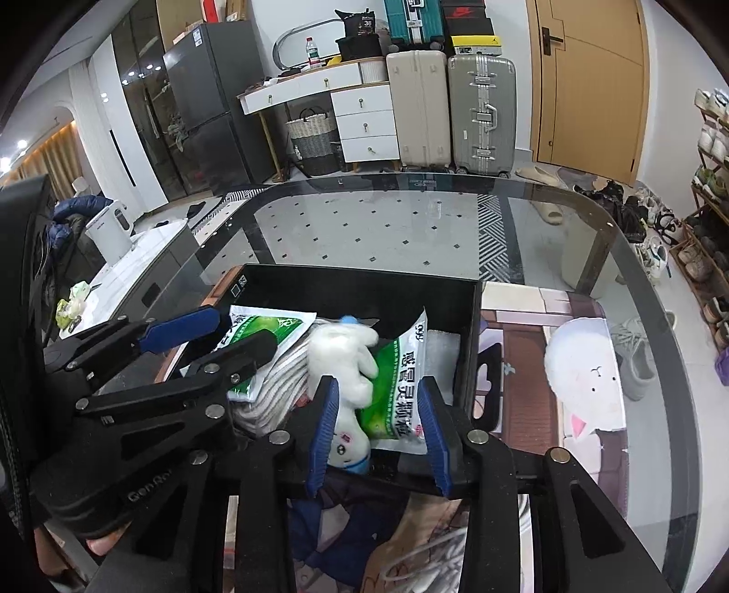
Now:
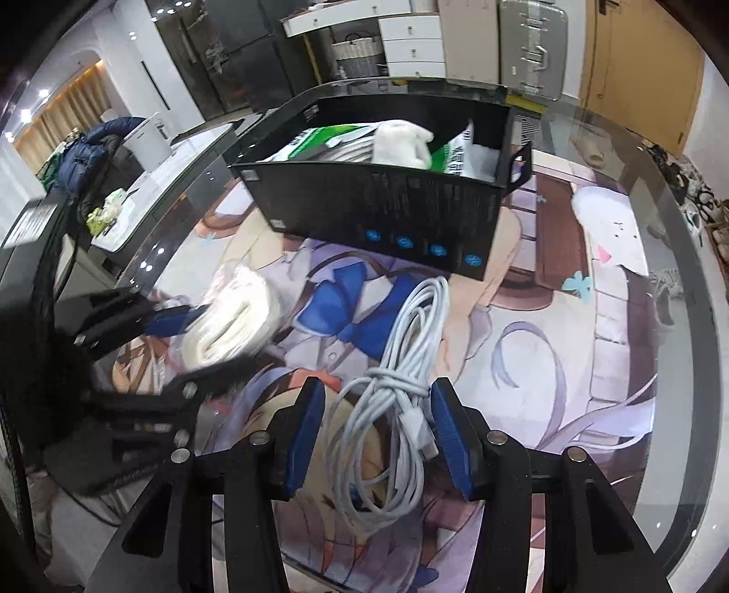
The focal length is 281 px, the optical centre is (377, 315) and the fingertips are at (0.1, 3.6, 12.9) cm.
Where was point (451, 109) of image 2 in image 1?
[399, 288]
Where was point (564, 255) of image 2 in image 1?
[533, 448]
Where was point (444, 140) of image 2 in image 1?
[393, 333]
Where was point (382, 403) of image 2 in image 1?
out of view
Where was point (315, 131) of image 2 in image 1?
[245, 320]
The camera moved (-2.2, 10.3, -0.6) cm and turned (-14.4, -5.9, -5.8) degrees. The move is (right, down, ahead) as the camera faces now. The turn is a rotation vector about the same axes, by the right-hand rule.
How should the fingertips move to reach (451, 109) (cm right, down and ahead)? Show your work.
In image 1: (399, 288)
Lens distortion: too large to triangulate
Depth by eye ≈ 16.9 cm
Right of the camera ≈ 5.7 cm
Down from the camera ≈ -16.1 cm
Offset = (right, down, depth) − fingertips = (5.7, -16.1, 16.9) − (0.1, 3.6, 12.9) = (5.6, -19.7, 4.0) cm
Between the fingers? no
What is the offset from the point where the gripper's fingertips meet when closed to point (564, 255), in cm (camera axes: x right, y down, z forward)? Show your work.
In image 1: (533, 448)
Lens distortion: too large to triangulate
Depth by eye ≈ 16.7 cm
Right of the camera ≈ 13.5 cm
Down from the camera ≈ -4.4 cm
Offset = (right, down, depth) − fingertips = (13.5, -4.4, 16.7) − (0.1, 3.6, 12.9) = (13.4, -8.0, 3.8) cm
Between the fingers? no
